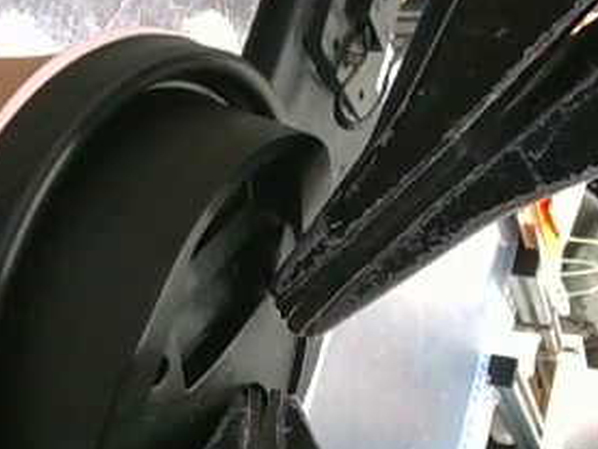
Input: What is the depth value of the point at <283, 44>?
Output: roughly 37.1 centimetres
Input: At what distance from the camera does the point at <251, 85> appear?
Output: roughly 14.0 centimetres
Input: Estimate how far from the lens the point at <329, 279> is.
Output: roughly 12.4 centimetres
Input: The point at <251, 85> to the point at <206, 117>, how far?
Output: roughly 1.8 centimetres
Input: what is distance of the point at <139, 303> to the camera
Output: roughly 10.2 centimetres
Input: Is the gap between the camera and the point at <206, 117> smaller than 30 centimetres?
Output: yes
